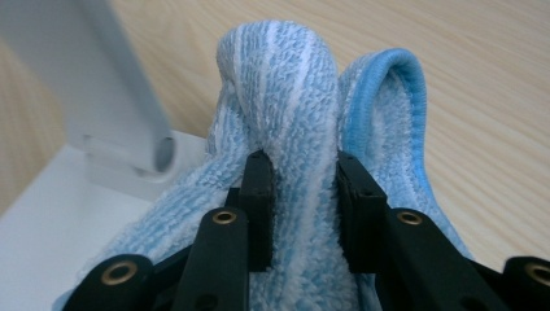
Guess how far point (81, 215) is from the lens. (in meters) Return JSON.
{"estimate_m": 0.131}
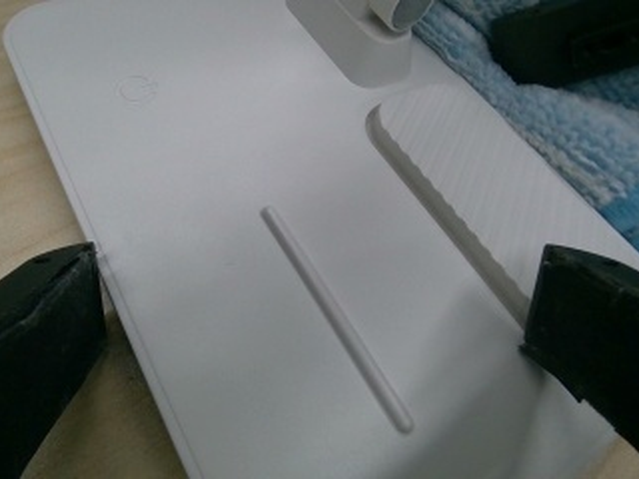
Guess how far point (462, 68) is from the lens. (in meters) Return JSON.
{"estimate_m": 0.140}
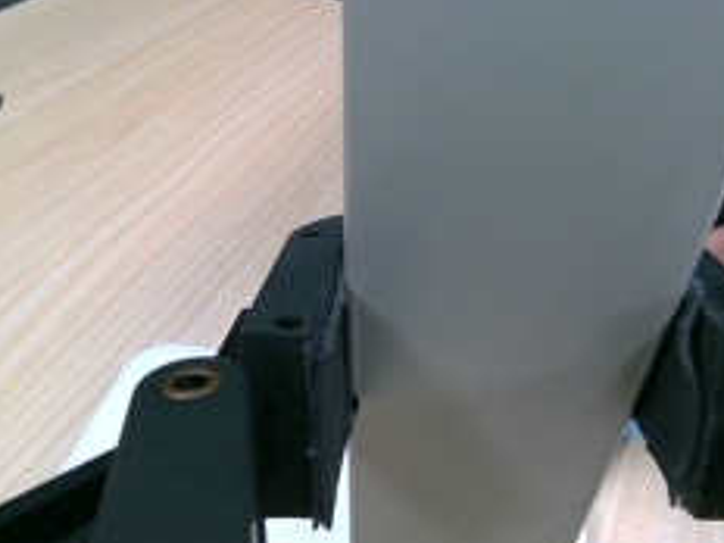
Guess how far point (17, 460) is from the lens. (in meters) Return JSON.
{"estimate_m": 0.252}
